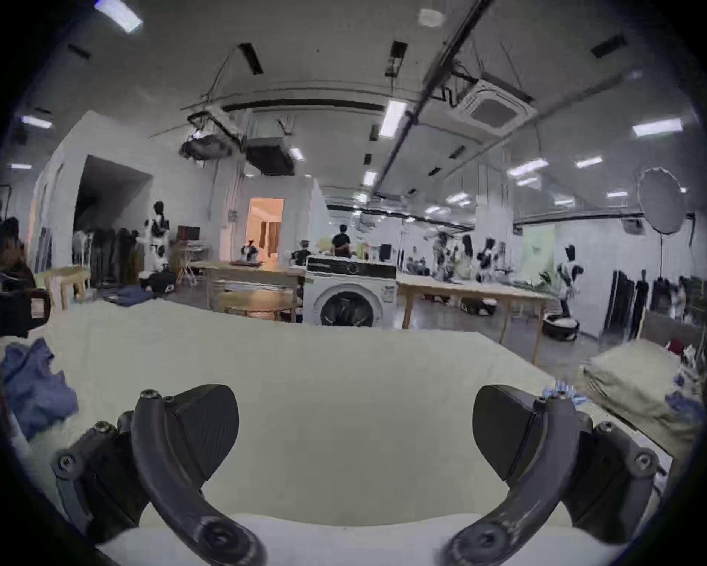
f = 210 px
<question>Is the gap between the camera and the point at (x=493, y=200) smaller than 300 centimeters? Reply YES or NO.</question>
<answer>NO.</answer>
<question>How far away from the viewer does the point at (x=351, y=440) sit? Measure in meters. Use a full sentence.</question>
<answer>The camera is separated from the point at (x=351, y=440) by 0.303 meters.</answer>
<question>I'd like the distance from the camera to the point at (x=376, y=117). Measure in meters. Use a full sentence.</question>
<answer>The point at (x=376, y=117) sits 5.211 meters from the camera.</answer>
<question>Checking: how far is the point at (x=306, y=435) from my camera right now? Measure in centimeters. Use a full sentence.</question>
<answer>The range from the camera to the point at (x=306, y=435) is 30.4 centimeters.</answer>
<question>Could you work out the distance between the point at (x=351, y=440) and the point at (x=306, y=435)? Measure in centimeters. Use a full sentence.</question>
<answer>The vector from the point at (x=351, y=440) to the point at (x=306, y=435) has a length of 7.9 centimeters.</answer>
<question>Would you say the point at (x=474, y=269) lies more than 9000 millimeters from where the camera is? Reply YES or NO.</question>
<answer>NO.</answer>
